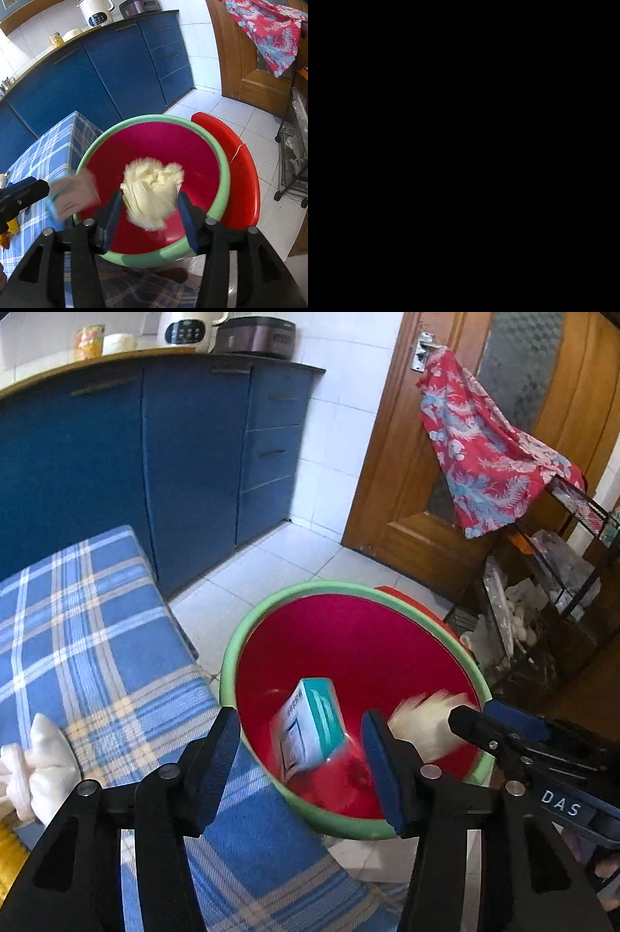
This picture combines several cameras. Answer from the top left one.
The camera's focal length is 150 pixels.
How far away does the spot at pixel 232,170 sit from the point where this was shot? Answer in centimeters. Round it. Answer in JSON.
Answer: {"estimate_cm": 23}
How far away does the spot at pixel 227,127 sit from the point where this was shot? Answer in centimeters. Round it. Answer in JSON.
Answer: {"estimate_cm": 25}
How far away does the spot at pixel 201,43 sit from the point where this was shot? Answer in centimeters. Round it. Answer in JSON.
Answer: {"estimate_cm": 84}
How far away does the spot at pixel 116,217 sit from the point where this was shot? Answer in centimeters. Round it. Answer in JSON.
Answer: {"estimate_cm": 9}
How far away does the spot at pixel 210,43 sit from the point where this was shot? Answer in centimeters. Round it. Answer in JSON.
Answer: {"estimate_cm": 79}
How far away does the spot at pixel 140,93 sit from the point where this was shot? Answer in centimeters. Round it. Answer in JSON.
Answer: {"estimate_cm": 91}
